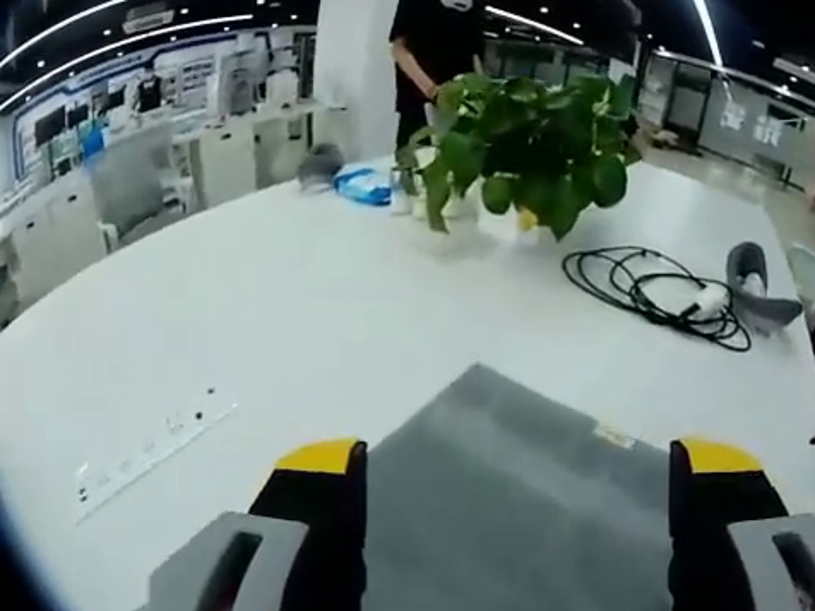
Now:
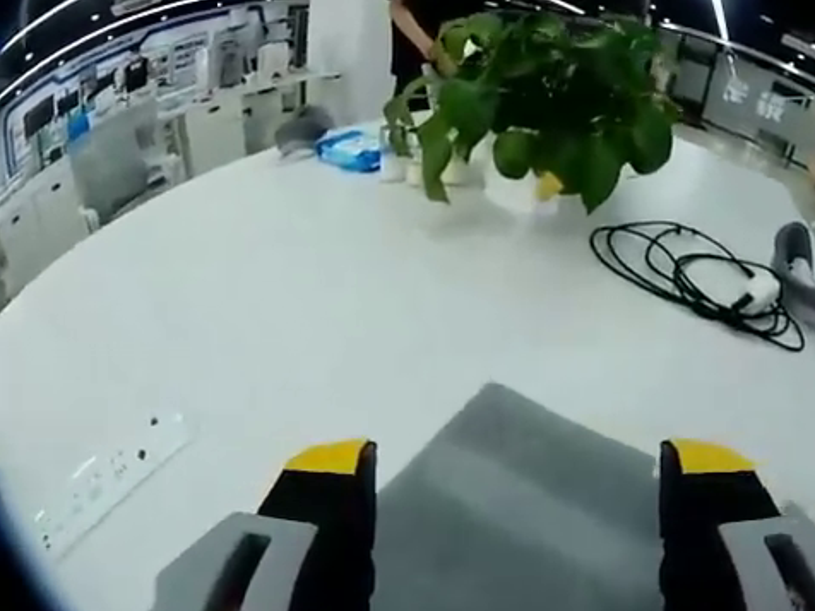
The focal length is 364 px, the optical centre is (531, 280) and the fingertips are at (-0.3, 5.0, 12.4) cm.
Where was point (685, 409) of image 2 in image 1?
[631, 391]
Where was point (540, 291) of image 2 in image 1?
[518, 303]
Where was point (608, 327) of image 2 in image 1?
[571, 330]
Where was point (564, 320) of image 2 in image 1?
[536, 325]
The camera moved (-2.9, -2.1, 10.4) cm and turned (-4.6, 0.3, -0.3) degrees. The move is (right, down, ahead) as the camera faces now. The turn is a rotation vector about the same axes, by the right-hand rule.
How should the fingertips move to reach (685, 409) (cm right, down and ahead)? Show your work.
Match in image 1: (631, 391)
Lens distortion: too large to triangulate
Estimated depth: about 27.8 cm
Right of the camera: about 13.3 cm
Down from the camera: about 11.1 cm
From the fingertips = (right, down, depth) - fingertips = (13.3, 11.1, 27.8) - (-0.3, 5.0, 12.4) = (13.6, 6.1, 15.4) cm
If I closed now, would that point be between the fingertips? no
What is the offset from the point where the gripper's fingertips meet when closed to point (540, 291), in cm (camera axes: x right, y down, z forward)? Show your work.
Match in image 1: (518, 303)
Lens distortion: small
Without the rotation = (518, 303) rotated by (4.6, -0.3, 0.3) degrees = (516, 274)
Parallax in x = 516 - 540 = -24 px
Pixels from centre = 516 - 531 = -15 px
Depth = (focal length * move right - pixels from centre * move ahead) / parallax = (364 * (-2.9) - (-15) * 10.4) / (-24) = (-1055.6 - (-156)) / (-24) = -899.6 / (-24) = 37.5 cm
Right of the camera = (x - centre x) * depth / focal length = (540 - 531) * 37.5 / 364 = 0.9 cm
Down from the camera = (y - centre y) * depth / focal length = (291 - 280) * 37.5 / 364 = 1.1 cm
From the fingertips = (right, down, depth) - fingertips = (0.9, 1.1, 37.5) - (-0.3, 5.0, 12.4) = (1.2, -3.9, 25.1) cm
If I closed now, would that point be between the fingertips? no
